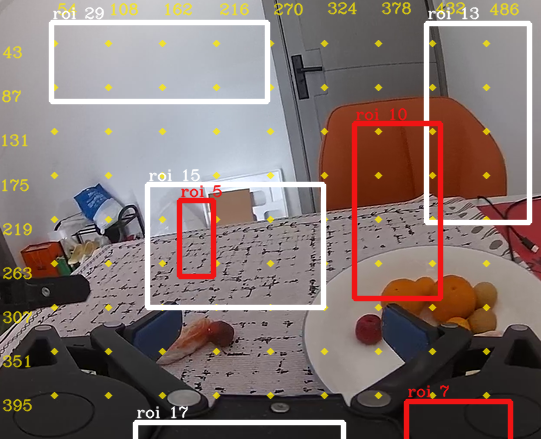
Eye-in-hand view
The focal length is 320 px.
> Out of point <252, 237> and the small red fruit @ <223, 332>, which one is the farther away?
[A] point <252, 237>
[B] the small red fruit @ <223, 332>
A
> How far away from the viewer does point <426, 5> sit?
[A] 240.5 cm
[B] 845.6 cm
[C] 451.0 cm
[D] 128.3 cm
D
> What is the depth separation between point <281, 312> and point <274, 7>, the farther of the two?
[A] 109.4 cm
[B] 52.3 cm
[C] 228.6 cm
A
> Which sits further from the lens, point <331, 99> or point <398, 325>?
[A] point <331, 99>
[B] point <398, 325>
A
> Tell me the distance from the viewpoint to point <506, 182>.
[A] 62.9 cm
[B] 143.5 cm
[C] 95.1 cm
A
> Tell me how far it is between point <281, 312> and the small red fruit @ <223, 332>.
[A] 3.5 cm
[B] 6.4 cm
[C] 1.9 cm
B
